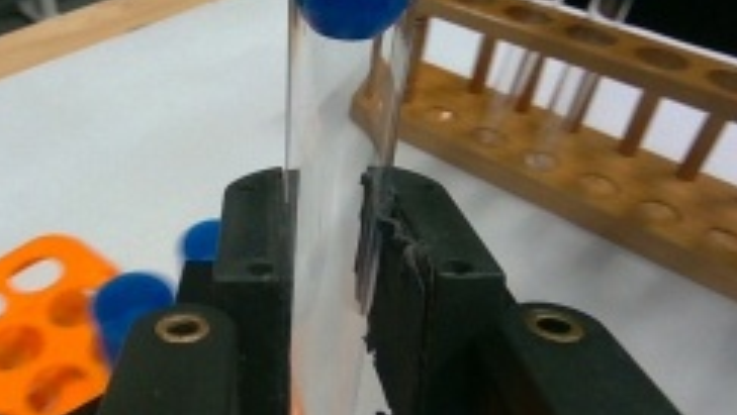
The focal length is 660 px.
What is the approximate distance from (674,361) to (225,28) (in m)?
0.351

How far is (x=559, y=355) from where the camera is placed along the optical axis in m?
0.069

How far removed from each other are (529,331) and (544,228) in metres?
0.275

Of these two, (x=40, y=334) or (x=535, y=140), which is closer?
(x=40, y=334)

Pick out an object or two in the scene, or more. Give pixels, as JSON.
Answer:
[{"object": "clear test tube", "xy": [338, 216]}, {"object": "wooden rack", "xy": [653, 143]}]

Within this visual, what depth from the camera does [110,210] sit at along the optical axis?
30.9 cm

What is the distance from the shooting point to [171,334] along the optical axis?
69 millimetres

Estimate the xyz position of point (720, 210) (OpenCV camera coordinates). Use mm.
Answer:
(167, 1, 345)

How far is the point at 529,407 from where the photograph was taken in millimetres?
65

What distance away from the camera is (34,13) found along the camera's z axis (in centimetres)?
174.0

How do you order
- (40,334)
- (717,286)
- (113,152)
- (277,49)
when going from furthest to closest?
(277,49)
(113,152)
(717,286)
(40,334)

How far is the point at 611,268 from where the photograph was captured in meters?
0.324

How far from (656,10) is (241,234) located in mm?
908

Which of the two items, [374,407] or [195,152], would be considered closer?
[374,407]

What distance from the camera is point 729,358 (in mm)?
291

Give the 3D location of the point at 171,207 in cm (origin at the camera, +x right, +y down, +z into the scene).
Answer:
(-9.7, 0.0, 31.6)

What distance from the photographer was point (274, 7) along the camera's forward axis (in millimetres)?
507

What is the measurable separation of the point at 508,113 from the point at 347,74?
1.089 feet
